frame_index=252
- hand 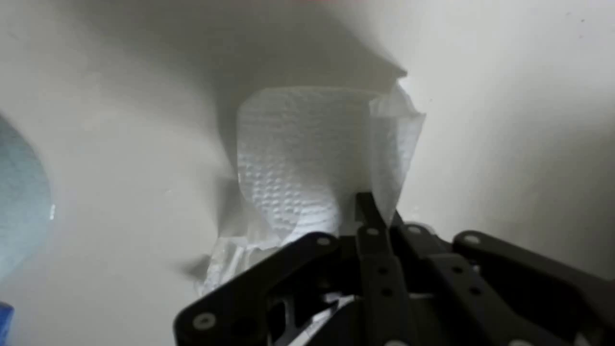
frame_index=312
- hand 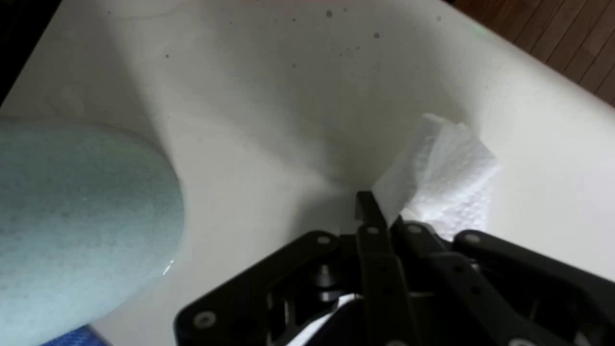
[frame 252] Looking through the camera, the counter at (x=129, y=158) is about 15 cm away.
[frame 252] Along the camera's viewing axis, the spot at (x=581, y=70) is 18 cm out.
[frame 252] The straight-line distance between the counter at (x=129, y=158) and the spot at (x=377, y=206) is 11 cm.
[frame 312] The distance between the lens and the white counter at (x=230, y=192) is 17 cm.
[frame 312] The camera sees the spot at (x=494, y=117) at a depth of 17 cm.
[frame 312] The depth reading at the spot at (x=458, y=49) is 17 cm.
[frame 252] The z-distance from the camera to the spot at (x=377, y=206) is 15 cm.
